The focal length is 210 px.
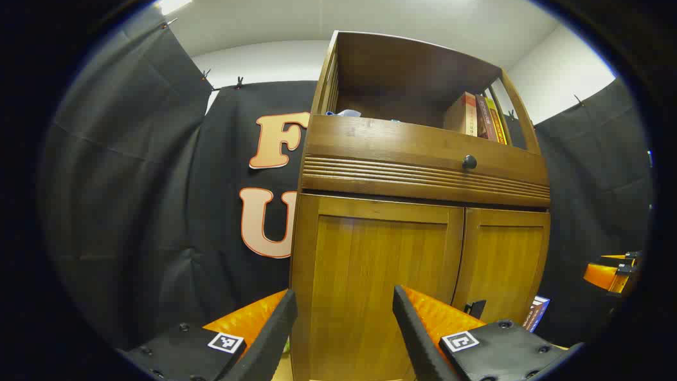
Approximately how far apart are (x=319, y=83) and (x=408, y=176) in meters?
0.297

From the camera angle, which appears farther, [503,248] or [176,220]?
[176,220]

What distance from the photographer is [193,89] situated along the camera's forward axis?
2.401 feet

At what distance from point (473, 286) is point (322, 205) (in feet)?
1.054

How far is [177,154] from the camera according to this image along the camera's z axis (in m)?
0.664

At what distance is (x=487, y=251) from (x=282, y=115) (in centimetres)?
94.8

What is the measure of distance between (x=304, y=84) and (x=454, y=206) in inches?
41.45

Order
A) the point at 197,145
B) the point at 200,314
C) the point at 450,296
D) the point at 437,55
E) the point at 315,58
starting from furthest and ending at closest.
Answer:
the point at 315,58
the point at 197,145
the point at 200,314
the point at 437,55
the point at 450,296

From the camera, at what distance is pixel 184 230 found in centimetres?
66.0

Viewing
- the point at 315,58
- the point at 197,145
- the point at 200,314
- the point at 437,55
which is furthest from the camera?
the point at 315,58

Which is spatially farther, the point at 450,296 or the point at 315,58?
the point at 315,58

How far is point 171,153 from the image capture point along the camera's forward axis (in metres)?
0.628

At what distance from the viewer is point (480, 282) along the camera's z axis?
0.279m

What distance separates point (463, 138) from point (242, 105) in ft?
3.377

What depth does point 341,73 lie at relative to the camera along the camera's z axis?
2.207ft

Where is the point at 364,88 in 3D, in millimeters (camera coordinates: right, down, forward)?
(105, -474, 742)

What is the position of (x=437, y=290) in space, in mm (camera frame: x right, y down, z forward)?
(168, 192, 282)

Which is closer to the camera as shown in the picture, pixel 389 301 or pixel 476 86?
pixel 389 301

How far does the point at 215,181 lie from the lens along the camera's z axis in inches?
30.55

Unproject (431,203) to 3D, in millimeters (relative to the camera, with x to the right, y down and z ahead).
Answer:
(150, 23, 306)

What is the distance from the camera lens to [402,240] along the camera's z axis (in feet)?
0.970

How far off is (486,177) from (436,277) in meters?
0.225

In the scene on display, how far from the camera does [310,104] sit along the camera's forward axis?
919 millimetres
